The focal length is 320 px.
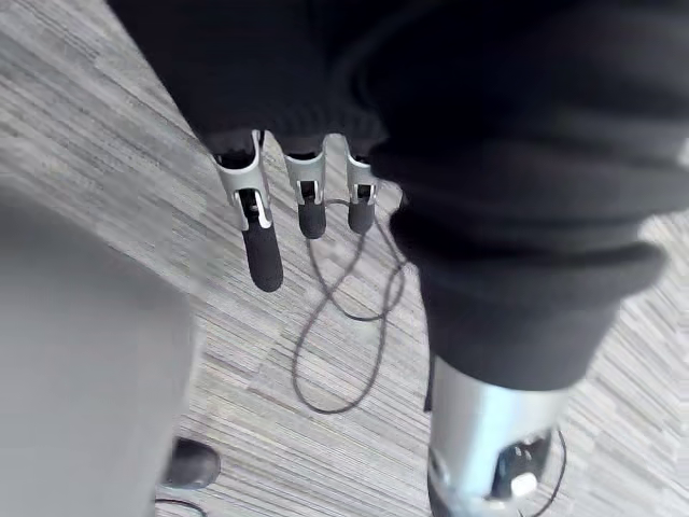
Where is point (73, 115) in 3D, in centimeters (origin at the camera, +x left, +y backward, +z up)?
(37.9, -43.9, 20.7)

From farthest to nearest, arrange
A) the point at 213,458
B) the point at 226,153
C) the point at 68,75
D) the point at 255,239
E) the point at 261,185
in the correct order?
1. the point at 213,458
2. the point at 68,75
3. the point at 255,239
4. the point at 261,185
5. the point at 226,153

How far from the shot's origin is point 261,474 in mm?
582

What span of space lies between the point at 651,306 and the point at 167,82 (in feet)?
4.839

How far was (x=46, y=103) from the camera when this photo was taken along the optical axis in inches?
16.83

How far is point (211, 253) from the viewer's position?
0.519 meters

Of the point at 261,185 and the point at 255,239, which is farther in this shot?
the point at 255,239

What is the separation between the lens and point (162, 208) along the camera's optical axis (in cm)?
48.7

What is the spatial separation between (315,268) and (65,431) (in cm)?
47.9

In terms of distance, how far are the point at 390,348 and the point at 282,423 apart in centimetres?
25.0

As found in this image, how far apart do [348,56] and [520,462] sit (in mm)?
100

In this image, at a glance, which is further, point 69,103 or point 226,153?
point 69,103

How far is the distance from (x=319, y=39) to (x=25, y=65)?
1.945 ft

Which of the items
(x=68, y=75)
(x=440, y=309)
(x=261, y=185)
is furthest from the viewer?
(x=68, y=75)

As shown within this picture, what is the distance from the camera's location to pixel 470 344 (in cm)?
7.0

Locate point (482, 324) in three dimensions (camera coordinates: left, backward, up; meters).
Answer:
(-0.027, -0.067, -0.011)

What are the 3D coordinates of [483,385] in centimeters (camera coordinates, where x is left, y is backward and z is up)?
(-2.9, -7.2, -2.6)

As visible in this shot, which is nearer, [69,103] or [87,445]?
[87,445]

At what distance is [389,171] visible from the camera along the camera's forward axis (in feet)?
0.237

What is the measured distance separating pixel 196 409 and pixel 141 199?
338 mm

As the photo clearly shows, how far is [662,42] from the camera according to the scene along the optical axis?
0.039 m

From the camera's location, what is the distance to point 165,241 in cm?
49.2

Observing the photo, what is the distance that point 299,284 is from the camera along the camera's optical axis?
584mm
